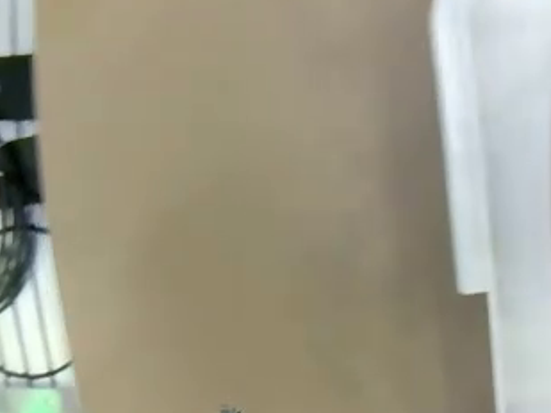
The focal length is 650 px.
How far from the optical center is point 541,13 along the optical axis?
312 mm

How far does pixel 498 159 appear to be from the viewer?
323 millimetres

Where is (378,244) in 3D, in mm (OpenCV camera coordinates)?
(56, 21, 351)

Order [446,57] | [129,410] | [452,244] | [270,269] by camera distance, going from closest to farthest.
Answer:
[446,57], [452,244], [270,269], [129,410]

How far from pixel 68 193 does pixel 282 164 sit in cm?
14.2

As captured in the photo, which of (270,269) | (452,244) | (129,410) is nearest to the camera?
(452,244)

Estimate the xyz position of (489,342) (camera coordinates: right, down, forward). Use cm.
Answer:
(11.7, 7.5, 33.8)

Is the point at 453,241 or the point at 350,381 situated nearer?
the point at 453,241

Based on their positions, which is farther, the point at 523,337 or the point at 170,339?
the point at 170,339

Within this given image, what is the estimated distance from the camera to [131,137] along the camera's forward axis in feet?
1.265

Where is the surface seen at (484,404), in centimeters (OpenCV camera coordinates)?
(11.7, 11.3, 34.1)

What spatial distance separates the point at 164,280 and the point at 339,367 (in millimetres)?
117

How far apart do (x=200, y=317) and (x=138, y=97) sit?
0.137 metres

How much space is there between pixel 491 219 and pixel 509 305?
48 millimetres

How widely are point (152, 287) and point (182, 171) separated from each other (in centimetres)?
7.3

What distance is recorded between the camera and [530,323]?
32.4cm

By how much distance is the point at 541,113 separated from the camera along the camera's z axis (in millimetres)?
316

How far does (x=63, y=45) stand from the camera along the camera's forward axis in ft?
1.297

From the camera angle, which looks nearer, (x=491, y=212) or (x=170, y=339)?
(x=491, y=212)

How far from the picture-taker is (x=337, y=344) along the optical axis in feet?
1.183

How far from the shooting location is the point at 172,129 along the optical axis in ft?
1.241

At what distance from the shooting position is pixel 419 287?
34.6 cm

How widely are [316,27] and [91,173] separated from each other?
163 millimetres
